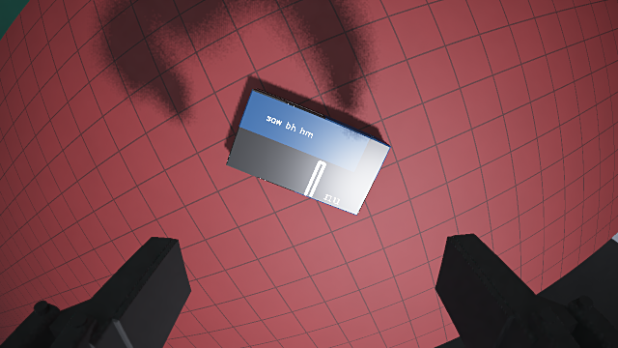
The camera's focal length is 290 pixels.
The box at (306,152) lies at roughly 17.4 cm from the camera.
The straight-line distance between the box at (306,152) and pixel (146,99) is 12.3 cm.
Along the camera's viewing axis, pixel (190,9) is 16.5 cm out.
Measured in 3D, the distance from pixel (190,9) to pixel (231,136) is 9.4 cm.
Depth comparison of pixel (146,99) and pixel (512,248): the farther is pixel (512,248).
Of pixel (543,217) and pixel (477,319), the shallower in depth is pixel (477,319).
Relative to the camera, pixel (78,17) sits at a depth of 16.0 cm.
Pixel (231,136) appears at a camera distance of 19.2 cm.
